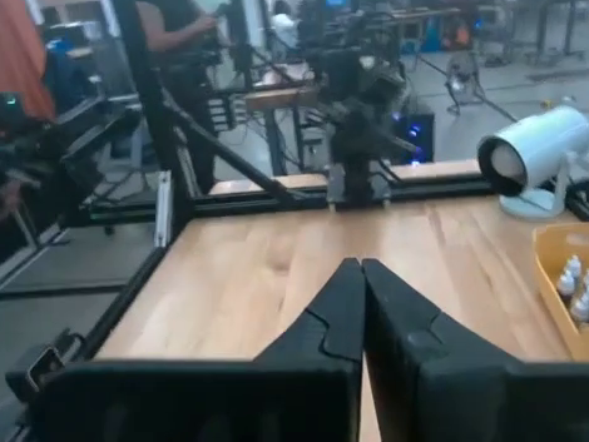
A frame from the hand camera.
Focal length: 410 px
open gripper how much for the big white cylinder @ (553, 134) (m)? Number only.
0.100
